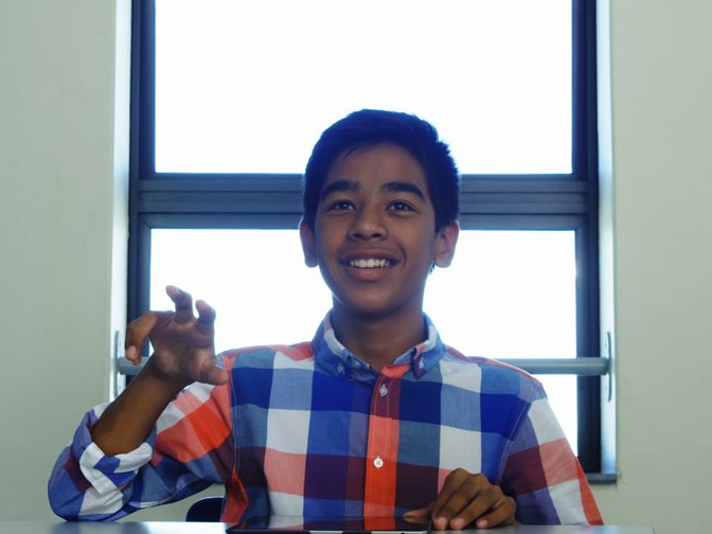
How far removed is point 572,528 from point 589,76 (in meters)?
1.83

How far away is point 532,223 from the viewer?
2706mm

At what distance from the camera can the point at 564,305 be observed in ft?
8.96

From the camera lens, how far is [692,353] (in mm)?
2440

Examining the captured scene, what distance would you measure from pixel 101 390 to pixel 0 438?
243 millimetres

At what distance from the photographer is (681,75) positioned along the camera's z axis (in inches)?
98.4

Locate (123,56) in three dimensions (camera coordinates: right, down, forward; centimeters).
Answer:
(-54, -49, 265)

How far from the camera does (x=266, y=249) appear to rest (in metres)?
2.74

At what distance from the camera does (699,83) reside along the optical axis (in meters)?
2.49

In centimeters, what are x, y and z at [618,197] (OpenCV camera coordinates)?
(56, -15, 247)

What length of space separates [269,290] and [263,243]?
11 cm

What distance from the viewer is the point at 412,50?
279 cm

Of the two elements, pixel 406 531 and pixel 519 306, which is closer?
pixel 406 531

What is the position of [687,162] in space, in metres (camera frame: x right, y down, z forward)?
(0.71, -0.22, 2.48)

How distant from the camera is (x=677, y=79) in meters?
2.50

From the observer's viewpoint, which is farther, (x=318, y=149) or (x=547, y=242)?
(x=547, y=242)

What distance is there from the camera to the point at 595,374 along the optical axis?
255cm

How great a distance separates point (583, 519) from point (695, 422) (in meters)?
1.06

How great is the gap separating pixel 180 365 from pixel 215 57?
1.72m

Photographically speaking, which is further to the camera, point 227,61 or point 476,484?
point 227,61

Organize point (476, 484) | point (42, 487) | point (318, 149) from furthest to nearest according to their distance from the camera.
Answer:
point (42, 487) > point (318, 149) > point (476, 484)

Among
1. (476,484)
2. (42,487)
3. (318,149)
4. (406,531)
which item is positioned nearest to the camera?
(406,531)

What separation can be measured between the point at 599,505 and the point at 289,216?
37.8 inches
